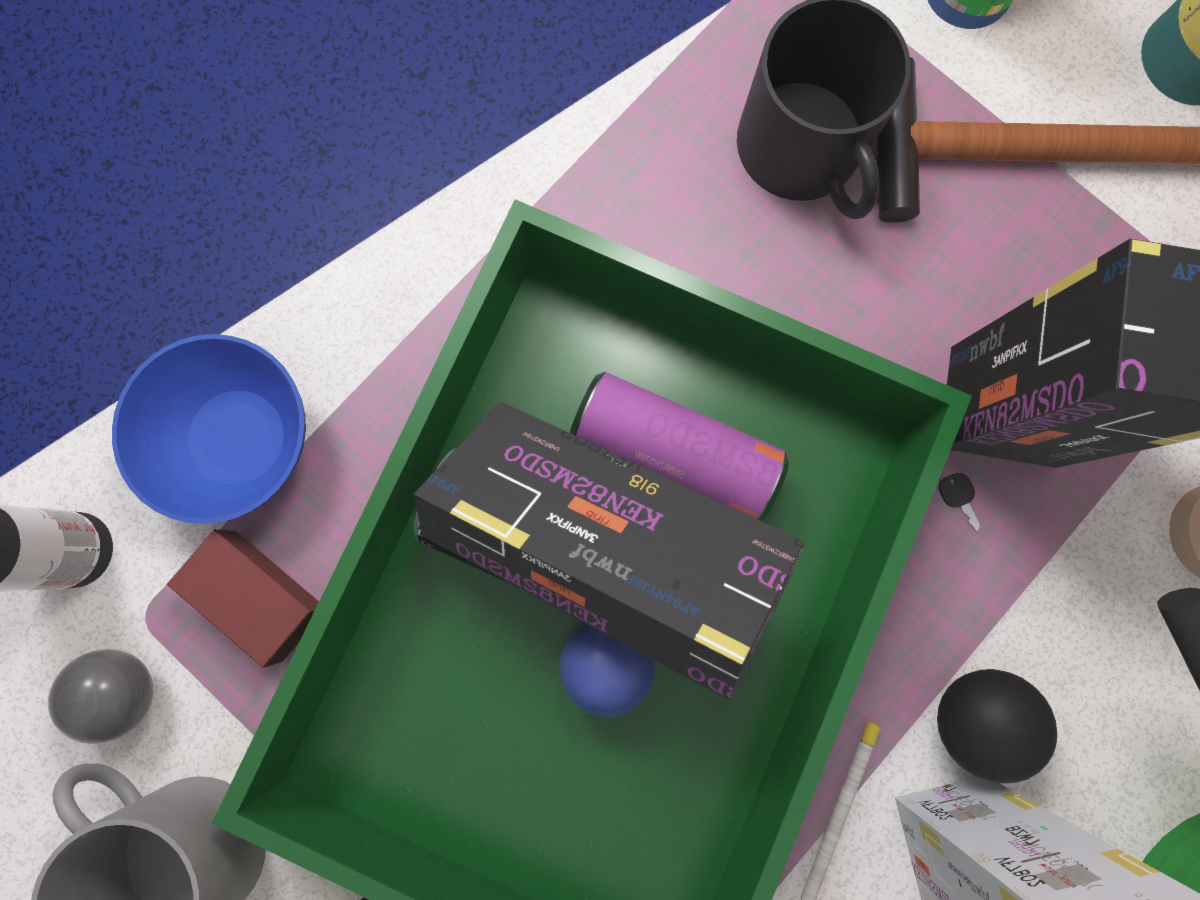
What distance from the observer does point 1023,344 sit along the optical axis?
47.4 centimetres

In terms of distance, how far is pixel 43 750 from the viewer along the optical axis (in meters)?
0.547

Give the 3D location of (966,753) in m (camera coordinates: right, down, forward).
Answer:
(0.217, 0.180, 0.498)

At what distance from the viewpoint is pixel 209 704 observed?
0.551 m

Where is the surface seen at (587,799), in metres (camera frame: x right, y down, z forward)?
(-0.008, 0.224, 0.539)

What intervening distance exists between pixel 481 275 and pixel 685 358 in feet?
0.502

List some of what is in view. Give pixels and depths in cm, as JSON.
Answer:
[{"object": "mug", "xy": [824, 88], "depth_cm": 60.2}, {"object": "box", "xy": [611, 544], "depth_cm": 45.0}]

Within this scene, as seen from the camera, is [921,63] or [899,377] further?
[921,63]

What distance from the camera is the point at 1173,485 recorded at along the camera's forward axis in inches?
22.50

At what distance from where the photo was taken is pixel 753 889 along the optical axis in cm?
46.7

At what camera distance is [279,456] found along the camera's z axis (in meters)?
0.564

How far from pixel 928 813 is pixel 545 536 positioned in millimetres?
288

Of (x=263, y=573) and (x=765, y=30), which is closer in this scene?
(x=263, y=573)

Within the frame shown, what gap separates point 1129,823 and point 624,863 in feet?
1.072

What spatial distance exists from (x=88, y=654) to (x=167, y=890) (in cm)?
15.9

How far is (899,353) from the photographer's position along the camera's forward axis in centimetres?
58.1

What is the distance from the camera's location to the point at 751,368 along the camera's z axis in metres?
0.576

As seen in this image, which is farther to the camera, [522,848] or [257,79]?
[257,79]
